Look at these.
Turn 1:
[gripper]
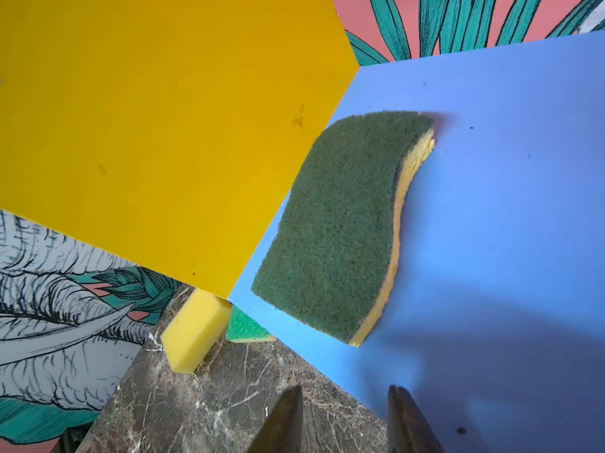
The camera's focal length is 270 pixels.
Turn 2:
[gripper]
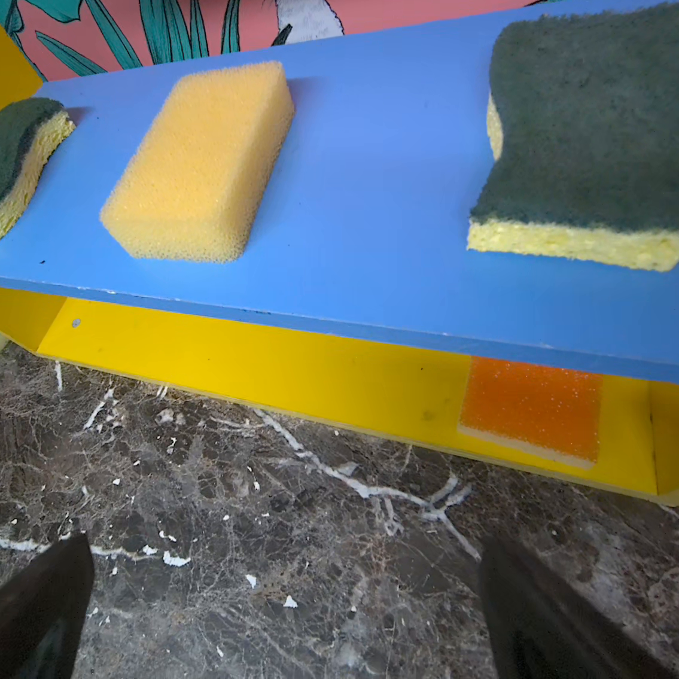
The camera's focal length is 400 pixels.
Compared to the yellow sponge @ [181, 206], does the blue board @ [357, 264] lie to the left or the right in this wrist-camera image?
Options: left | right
right

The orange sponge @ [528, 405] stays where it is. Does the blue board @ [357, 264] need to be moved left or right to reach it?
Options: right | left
right

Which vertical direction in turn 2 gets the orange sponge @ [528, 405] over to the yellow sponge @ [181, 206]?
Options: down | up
up

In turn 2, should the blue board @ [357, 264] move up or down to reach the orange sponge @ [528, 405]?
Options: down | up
down

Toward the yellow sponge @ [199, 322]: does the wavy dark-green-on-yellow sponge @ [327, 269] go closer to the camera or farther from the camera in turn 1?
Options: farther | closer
farther

